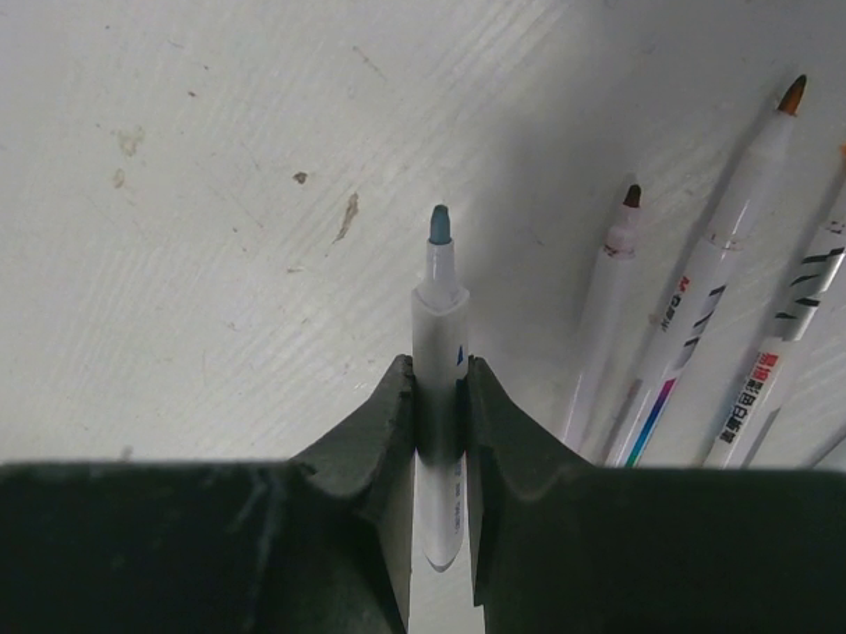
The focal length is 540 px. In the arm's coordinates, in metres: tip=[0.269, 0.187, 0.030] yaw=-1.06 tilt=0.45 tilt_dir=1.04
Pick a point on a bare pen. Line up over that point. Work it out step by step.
Bare pen: at (442, 293)
Going straight down, the gripper lands at: (442, 367)
Gap right in the picture ≈ 0.003 m
Gap up in the picture ≈ 0.029 m
Picture right, in the arm's axes = (cos(yaw), sin(yaw)) = (cos(-1.06), sin(-1.06)) = (0.489, -0.872)
Picture up, in the arm's axes = (-sin(yaw), cos(yaw)) = (0.872, 0.489)
Move = gap right × picture right + gap up × picture up = 0.003 × (0.489, -0.872) + 0.029 × (0.872, 0.489) = (0.027, 0.012) m
New position = tip + move = (0.269, 0.187) + (0.027, 0.012) = (0.296, 0.199) m
Length of the move = √(0.027² + 0.012²) = 0.030 m
Already lined up (within 0.02 m)? 0.030 ≥ 0.02, so no
